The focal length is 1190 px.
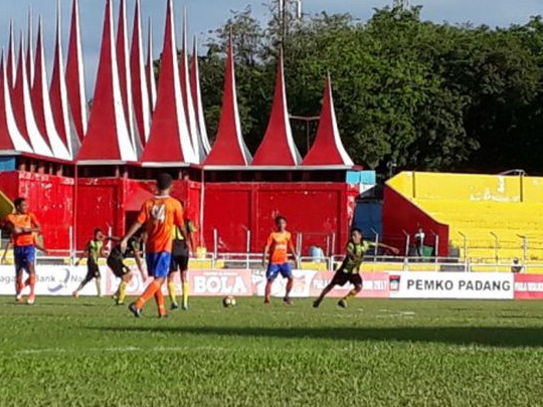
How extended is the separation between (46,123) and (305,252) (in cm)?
1283

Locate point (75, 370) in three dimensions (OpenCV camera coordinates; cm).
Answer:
(-151, 129, 919)

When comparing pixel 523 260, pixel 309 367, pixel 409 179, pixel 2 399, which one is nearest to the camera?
pixel 2 399

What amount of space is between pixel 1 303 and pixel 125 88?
33706mm

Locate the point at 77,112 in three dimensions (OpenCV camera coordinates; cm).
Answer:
(-926, -438, 5673)

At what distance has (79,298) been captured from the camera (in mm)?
28976

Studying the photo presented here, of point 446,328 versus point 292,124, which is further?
point 292,124

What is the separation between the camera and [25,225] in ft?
72.7

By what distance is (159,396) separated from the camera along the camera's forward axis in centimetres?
800

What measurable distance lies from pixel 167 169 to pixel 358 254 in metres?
28.3

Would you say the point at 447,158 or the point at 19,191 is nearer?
the point at 19,191

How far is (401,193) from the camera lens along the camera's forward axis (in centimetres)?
5681

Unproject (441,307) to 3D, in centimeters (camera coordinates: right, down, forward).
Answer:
(399, 243, 2790)

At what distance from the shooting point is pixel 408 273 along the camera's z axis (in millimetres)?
38562

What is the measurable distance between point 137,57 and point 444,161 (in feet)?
82.4

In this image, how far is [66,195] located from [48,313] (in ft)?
109

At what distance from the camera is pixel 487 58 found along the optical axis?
253 feet

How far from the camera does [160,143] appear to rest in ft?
174

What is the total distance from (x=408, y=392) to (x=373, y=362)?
177 centimetres

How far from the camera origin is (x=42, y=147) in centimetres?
5083

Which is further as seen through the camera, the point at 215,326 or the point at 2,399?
the point at 215,326

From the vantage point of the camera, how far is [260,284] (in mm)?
37019

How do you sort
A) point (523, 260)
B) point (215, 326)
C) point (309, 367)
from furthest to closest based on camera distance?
point (523, 260) → point (215, 326) → point (309, 367)
